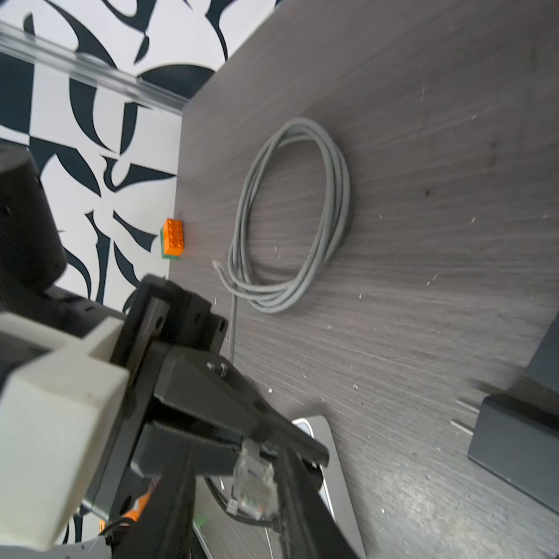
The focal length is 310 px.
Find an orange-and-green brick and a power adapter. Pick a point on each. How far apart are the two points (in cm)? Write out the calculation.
Orange-and-green brick: at (172, 229), depth ~ 63.4 cm
Power adapter: at (557, 460), depth ~ 13.9 cm
Difference across the image ~ 32.3 cm
Depth difference = 63.4 - 13.9 = 49.5 cm
Straight-line distance = sqrt(difference across the image**2 + depth difference**2) = sqrt(32.3**2 + 49.5**2) = 59.1 cm
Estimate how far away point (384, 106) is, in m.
0.259
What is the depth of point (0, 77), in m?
0.593
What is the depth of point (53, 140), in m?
0.644
